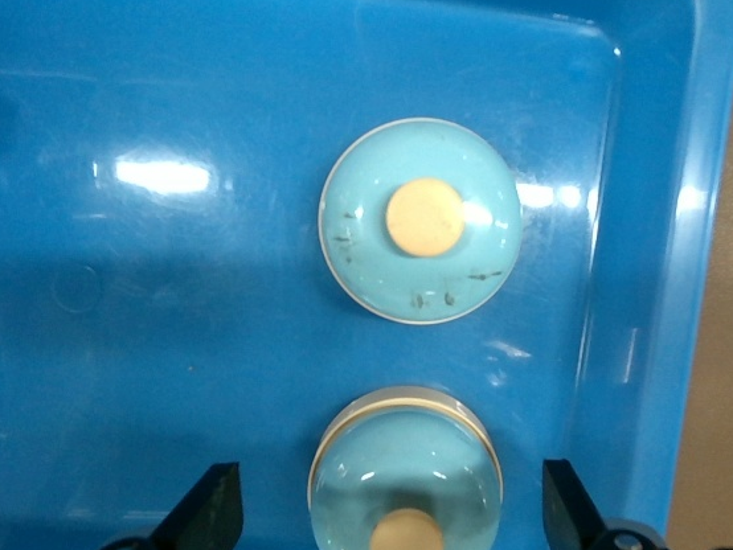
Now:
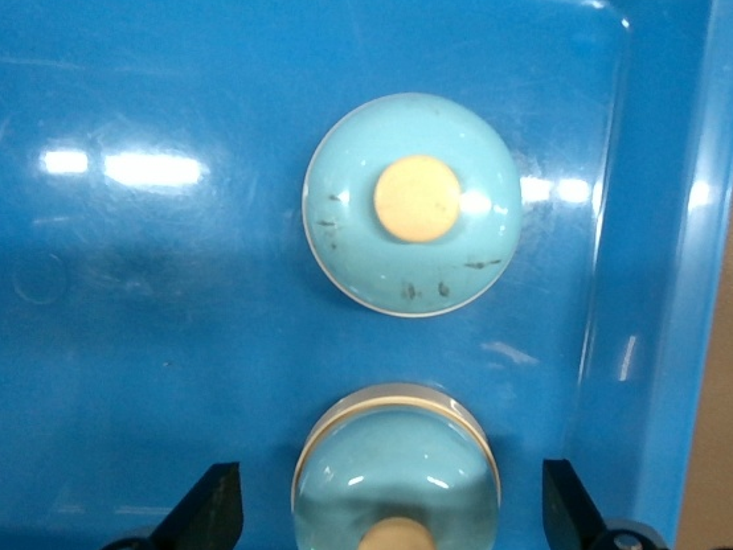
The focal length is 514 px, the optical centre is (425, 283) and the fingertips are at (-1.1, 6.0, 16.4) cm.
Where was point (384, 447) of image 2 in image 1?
[394, 445]
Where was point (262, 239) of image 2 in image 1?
[280, 252]
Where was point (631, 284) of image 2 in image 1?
[624, 293]
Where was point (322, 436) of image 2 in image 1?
[336, 436]
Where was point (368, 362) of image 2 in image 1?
[379, 366]
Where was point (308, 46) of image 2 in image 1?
[323, 73]
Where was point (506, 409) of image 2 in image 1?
[507, 409]
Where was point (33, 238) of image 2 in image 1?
[70, 251]
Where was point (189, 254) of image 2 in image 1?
[213, 266]
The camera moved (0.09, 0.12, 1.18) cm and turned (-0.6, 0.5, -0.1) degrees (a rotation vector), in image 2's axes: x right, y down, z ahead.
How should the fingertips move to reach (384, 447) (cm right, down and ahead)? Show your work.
Match in image 1: (394, 445)
Lens distortion: small
Without the rotation = (394, 445) rotated by (0.6, -0.5, 0.1) degrees = (389, 439)
Shift in y = 439 - 447 = -8 px, too small to triangulate
Depth by eye ≈ 13.9 cm
Right of the camera = (x - centre x) × depth / focal length = (384 - 425) × 13.9 / 514 = -1.1 cm
Down from the camera = (y - centre y) × depth / focal length = (447 - 283) × 13.9 / 514 = 4.4 cm
Offset = (right, down, depth) - fingertips = (-1.1, 4.4, 13.9) - (-1.1, 6.0, 16.4) = (0.0, -1.6, -2.5) cm
Is that point where the fingertips would close? no
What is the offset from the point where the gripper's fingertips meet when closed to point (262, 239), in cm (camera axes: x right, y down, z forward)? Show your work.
Match in image 1: (280, 252)
Lens distortion: small, but there's too little parallax to triangulate reliably
Depth by eye ≈ 15.9 cm
Right of the camera = (x - centre x) × depth / focal length = (262 - 425) × 15.9 / 514 = -5.0 cm
Down from the camera = (y - centre y) × depth / focal length = (239 - 283) × 15.9 / 514 = -1.4 cm
Offset = (right, down, depth) - fingertips = (-5.0, -1.4, 15.9) - (-1.1, 6.0, 16.4) = (-3.9, -7.4, -0.5) cm
Is that point where the fingertips would close? no
